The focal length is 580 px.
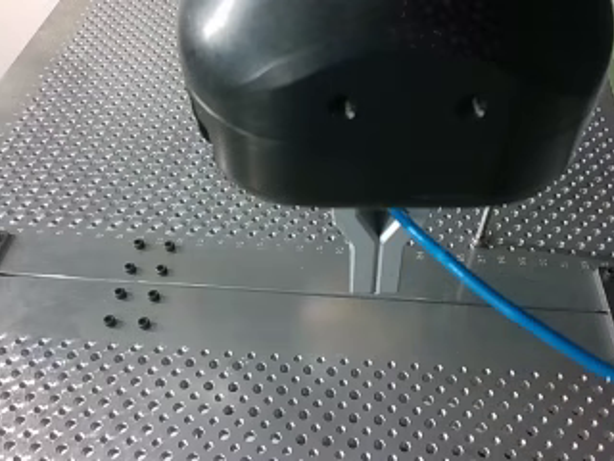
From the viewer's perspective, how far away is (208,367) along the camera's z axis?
49.1 centimetres

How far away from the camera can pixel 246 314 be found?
1.727ft

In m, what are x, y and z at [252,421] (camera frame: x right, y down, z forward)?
(-0.043, 0.150, 0.457)

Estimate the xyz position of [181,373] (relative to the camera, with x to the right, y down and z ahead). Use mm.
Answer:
(-104, 119, 488)

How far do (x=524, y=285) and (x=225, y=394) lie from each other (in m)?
0.29

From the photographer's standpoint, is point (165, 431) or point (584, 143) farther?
point (584, 143)

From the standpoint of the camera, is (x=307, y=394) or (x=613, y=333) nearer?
(x=307, y=394)

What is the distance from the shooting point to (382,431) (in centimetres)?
45.0

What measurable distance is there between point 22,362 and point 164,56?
1.540 ft

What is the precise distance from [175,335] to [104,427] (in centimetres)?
9.3

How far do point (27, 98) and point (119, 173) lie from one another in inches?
7.74

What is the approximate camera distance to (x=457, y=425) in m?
0.45

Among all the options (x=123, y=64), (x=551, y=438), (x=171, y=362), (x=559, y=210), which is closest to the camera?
(x=551, y=438)

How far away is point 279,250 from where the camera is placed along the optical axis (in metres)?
0.58

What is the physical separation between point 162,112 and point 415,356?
1.439 ft

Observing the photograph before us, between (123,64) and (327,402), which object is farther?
(123,64)

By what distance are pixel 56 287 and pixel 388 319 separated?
0.31 m

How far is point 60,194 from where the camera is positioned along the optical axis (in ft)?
2.08

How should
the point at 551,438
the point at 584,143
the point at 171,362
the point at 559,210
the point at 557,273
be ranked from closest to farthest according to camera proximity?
the point at 551,438 → the point at 171,362 → the point at 557,273 → the point at 559,210 → the point at 584,143

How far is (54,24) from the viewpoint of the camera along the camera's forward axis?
869 mm

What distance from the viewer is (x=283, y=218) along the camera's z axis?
23.91 inches

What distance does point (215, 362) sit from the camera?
495mm

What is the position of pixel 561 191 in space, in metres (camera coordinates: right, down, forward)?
(0.278, -0.043, 0.629)
